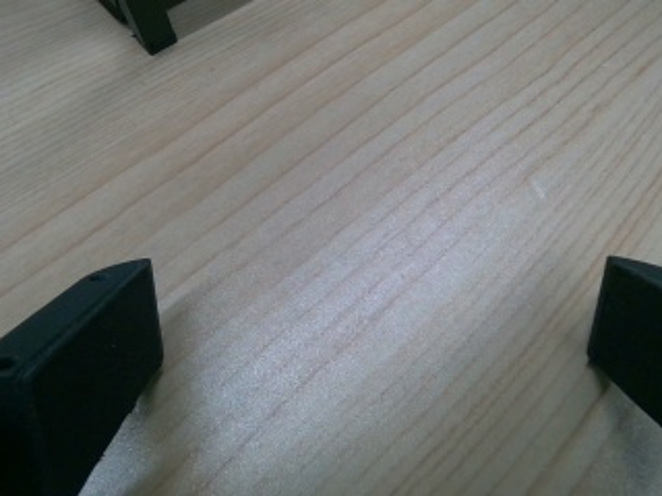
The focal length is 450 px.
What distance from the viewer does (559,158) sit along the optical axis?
0.409 ft

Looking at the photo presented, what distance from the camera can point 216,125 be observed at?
132mm

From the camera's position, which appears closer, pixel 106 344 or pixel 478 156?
pixel 106 344

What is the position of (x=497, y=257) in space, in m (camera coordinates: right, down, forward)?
(0.041, 0.002, 0.111)

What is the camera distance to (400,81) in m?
0.139

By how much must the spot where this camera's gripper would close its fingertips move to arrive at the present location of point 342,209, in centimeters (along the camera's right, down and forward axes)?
(-0.5, -1.8, 0.4)

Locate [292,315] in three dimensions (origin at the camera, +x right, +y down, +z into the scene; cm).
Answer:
(-0.9, 1.6, 10.4)

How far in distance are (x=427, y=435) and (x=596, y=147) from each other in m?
0.093

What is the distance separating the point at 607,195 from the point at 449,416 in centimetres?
7.3

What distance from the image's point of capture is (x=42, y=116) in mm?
134

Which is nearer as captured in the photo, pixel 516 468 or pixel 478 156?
pixel 516 468

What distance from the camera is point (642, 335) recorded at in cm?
7.5

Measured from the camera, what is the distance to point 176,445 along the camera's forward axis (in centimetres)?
9.1

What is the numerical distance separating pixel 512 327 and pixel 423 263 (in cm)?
2.5

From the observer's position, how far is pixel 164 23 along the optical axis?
142mm

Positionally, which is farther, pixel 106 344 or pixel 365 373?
pixel 365 373

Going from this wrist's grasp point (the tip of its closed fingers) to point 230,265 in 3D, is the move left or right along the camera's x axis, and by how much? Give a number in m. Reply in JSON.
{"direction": "left", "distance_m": 0.033}

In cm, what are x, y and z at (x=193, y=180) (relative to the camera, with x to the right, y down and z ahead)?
(-3.8, -1.8, 12.2)

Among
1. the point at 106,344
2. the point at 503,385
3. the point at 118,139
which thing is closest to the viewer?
the point at 106,344

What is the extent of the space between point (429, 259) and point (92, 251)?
0.277ft

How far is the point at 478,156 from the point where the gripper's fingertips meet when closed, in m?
0.048

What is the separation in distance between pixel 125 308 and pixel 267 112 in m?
0.079

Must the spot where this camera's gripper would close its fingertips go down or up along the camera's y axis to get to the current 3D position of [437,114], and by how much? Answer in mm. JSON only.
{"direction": "up", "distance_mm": 47}

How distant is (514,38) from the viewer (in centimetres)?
14.8

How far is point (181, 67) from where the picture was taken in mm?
143

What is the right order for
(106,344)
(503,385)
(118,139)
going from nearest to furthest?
(106,344) < (503,385) < (118,139)

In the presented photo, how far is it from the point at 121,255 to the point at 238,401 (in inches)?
1.89
